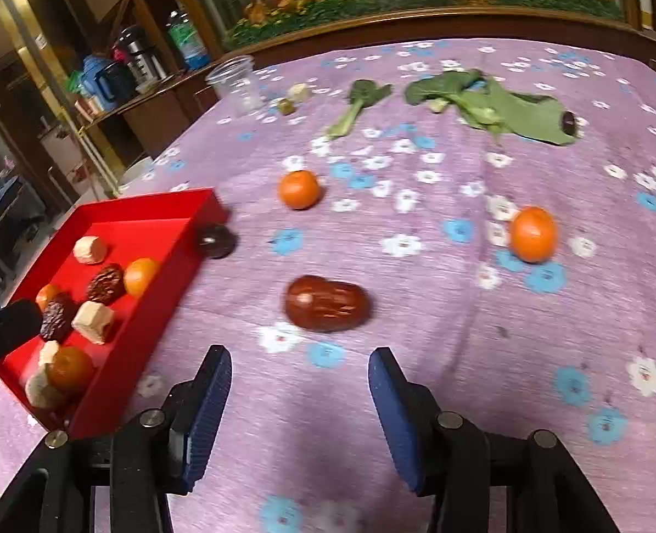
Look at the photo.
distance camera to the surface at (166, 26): 1136 millimetres.
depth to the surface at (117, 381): 178 millimetres.
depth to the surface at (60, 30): 1149 millimetres.
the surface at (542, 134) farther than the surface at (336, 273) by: 37 millimetres.
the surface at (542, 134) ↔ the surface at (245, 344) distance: 310 millimetres.
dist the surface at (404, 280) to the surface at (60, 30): 2373 millimetres.
